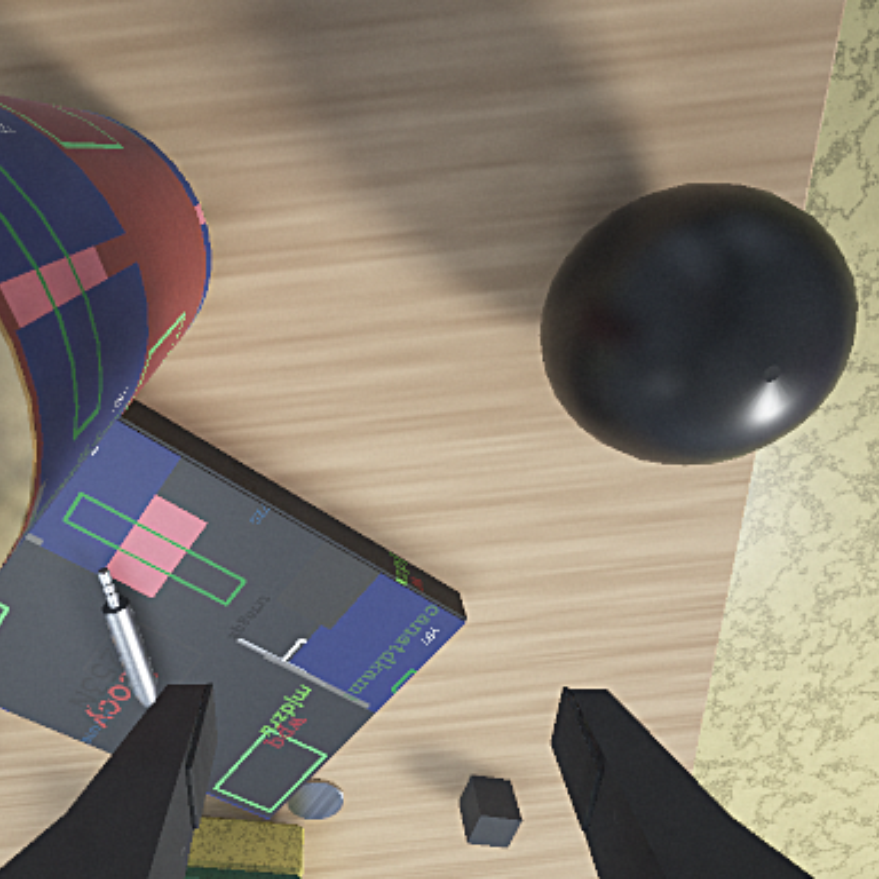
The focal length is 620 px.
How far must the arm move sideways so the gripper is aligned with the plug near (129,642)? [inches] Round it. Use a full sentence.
For the fingers to line up with the plug near (129,642), the hand should shift 3 inches left.
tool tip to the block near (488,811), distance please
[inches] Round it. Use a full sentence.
Right now, the block near (488,811) is 7 inches from the gripper tips.
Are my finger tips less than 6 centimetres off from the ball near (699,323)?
No.
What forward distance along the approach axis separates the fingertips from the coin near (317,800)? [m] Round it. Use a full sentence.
Along the gripper's pointing direction, the coin near (317,800) lies ahead of the fingertips by 0.10 metres.
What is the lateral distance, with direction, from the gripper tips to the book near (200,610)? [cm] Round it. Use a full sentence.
Seen from the wrist camera, the book near (200,610) is offset from the fingertips by 6 centimetres left.
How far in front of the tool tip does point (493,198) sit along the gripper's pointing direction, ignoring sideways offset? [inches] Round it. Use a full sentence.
Depth-wise, along the approach, point (493,198) lies in front of the fingers by 4 inches.
